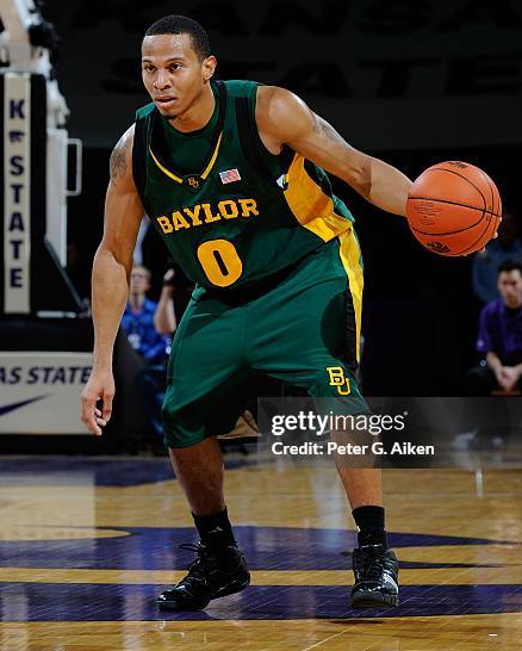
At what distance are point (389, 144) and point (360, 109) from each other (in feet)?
2.11

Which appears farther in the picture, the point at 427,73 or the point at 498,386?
the point at 427,73

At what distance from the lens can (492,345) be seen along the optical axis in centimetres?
1883

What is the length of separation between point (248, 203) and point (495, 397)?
1163cm

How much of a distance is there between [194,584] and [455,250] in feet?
4.38

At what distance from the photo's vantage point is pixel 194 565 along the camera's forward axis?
7.64m

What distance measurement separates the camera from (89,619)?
23.2ft

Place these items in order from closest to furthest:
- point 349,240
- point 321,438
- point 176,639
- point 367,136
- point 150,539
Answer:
point 176,639 < point 349,240 < point 150,539 < point 321,438 < point 367,136

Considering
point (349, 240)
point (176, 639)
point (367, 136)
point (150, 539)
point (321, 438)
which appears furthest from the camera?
point (367, 136)

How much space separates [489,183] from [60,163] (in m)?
11.3

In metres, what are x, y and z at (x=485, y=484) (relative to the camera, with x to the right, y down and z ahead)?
(1.33, 0.94, 14.04)

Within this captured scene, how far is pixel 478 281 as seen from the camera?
21.1 meters

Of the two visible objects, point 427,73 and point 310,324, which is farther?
point 427,73

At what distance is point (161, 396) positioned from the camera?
57.6 ft

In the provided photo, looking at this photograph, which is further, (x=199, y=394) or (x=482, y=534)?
(x=482, y=534)

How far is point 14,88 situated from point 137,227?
33.7 feet

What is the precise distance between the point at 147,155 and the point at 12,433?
10153 mm

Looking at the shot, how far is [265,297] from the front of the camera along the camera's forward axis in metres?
7.55

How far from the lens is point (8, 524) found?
36.3 ft

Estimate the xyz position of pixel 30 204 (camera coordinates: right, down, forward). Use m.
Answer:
(-1.74, -0.91, 17.89)

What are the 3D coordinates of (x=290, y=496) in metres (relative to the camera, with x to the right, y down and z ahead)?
(0.16, 0.94, 13.04)

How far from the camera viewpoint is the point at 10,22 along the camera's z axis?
58.5ft

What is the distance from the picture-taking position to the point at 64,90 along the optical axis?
24.8 meters
